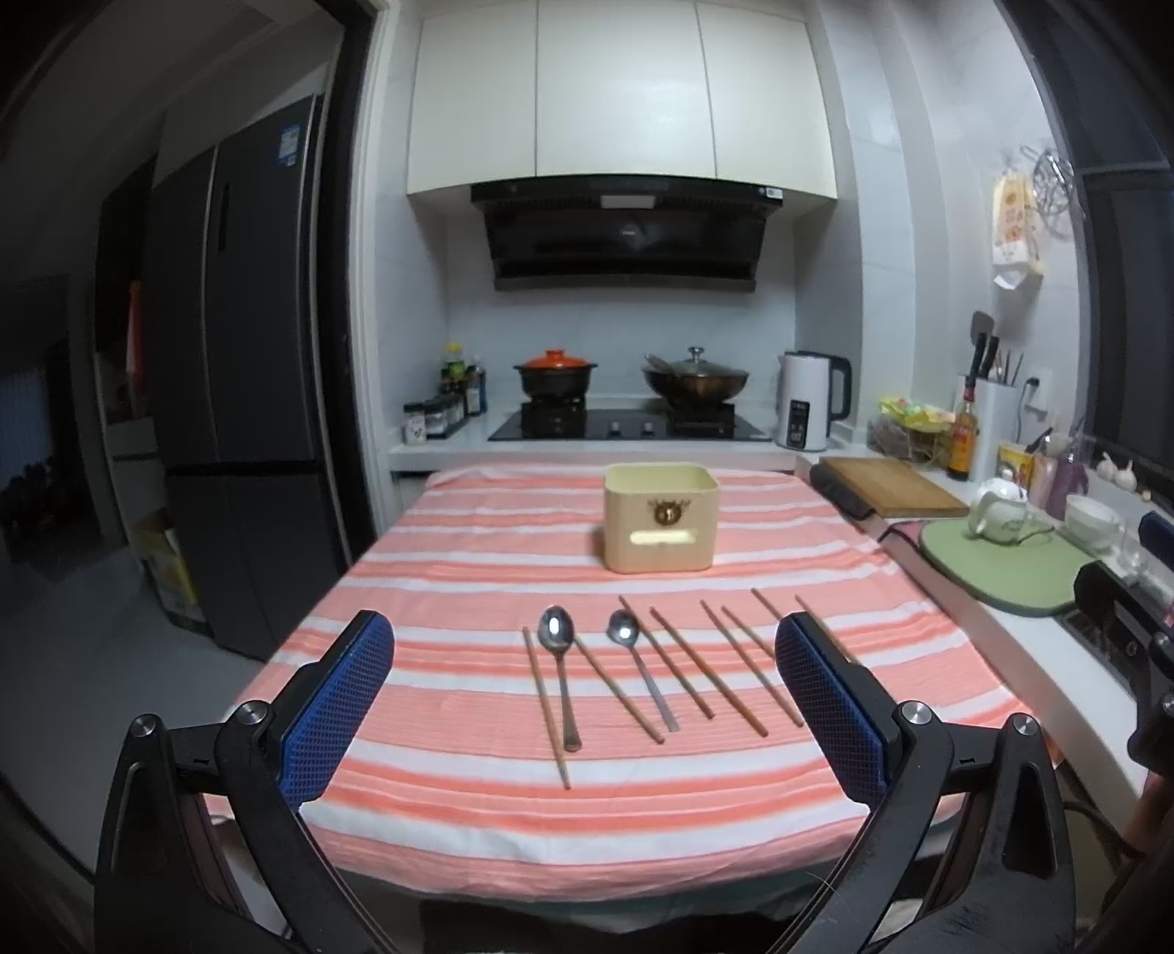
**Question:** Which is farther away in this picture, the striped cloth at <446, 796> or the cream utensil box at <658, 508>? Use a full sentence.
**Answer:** Between the striped cloth at <446, 796> and the cream utensil box at <658, 508>, the greater distance from the camera belongs to the cream utensil box.

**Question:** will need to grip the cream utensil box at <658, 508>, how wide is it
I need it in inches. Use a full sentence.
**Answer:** The real-world width of the cream utensil box at <658, 508> is close to 6.3 in.

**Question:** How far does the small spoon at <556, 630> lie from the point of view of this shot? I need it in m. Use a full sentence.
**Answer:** Along the camera's viewing axis, the small spoon at <556, 630> is 0.501 m out.

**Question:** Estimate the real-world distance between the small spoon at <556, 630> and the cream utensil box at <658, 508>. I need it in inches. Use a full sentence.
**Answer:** The Euclidean distance from the small spoon at <556, 630> to the cream utensil box at <658, 508> measures 8.7 in.

